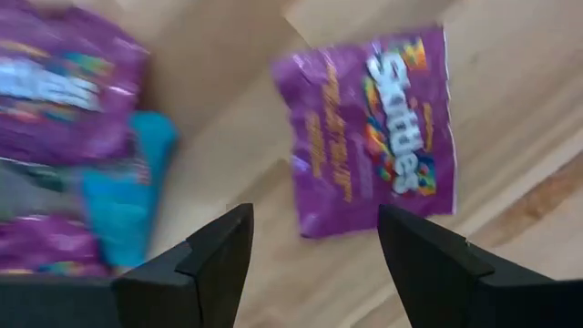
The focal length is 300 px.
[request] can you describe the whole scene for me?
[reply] a light wooden surface is seen from above, with a purple packet printed with pale lettering lying near the middle. more purple and bright blue packaging sits blurred at the left edge. two dark gripper fingers reach in from the bottom.
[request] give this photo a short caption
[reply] gripper over colorful wrappers on wood
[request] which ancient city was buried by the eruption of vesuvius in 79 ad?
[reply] pompeii was buried by that eruption, along with nearby herculaneum.
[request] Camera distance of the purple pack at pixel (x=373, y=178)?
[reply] Around 138 mm.
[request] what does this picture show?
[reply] it shows a purple packet on a wooden surface near two black gripper fingers, with more packaging off to the left.
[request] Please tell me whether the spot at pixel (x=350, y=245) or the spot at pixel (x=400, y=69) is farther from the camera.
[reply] The spot at pixel (x=350, y=245) lies farther out.
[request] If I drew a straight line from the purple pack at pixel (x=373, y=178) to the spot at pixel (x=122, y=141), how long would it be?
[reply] My estimate is 113 mm.
